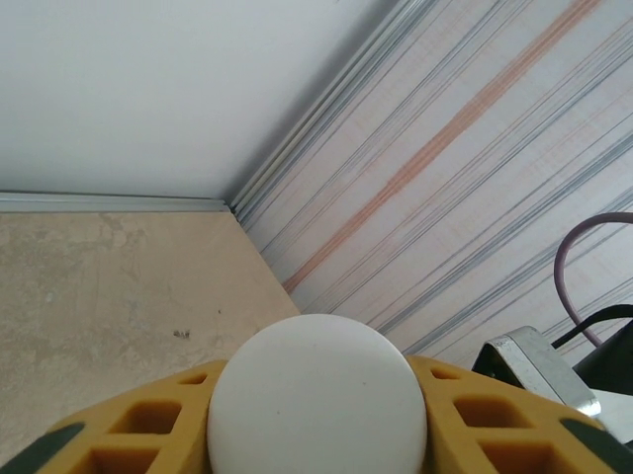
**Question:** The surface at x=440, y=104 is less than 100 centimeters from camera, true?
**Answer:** Yes.

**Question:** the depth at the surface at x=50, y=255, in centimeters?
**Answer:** About 56.7 centimeters.

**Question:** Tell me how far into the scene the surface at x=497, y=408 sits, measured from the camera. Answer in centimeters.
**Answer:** It's 7.0 centimeters away.

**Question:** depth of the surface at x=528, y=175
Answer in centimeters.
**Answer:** 71.4 centimeters or so.

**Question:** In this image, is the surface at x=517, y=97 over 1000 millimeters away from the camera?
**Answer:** No.

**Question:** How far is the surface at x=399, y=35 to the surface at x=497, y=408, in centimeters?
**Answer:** Somewhere around 88.6 centimeters.

